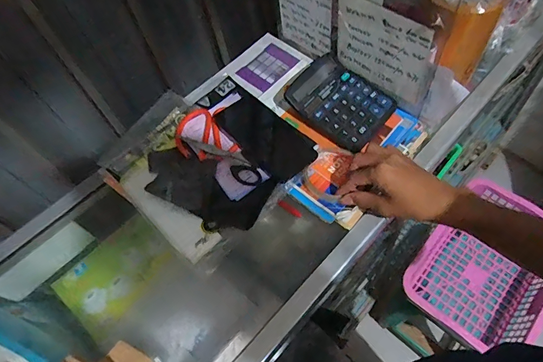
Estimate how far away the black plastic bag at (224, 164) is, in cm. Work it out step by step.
Endpoints: (268, 108), (176, 206)
Physical span ≈ 19.9 cm
Span in the image = sqrt((268 - 176)^2 + (206 - 108)^2) = 134 px
Focal length ≈ 380 px
Depth = focal length * physical span / span in the image = 380 * 19.9 / 134 = 56.4 cm
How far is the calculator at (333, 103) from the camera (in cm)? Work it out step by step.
Endpoints: (299, 75), (378, 132)
Physical span ≈ 15.2 cm
Span in the image = sqrt((378 - 299)^2 + (132 - 75)^2) = 97 px
Depth = focal length * physical span / span in the image = 380 * 15.2 / 97 = 59.5 cm
